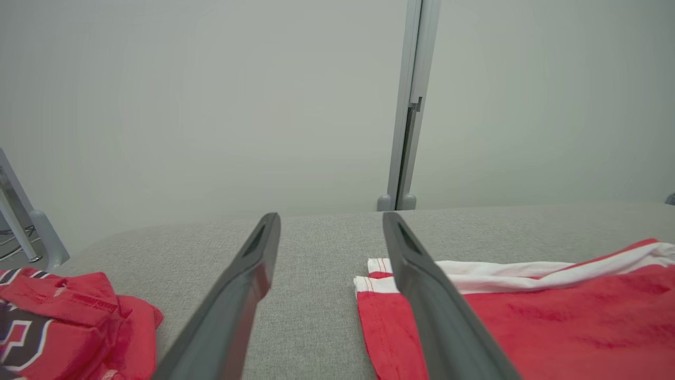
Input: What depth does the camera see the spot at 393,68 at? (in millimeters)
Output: 597mm
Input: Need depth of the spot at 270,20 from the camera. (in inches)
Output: 20.9in
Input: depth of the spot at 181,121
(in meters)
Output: 0.604m
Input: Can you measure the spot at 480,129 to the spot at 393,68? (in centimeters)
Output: 28.8cm
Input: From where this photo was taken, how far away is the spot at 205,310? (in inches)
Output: 2.5in
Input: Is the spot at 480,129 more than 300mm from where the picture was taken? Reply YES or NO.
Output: YES
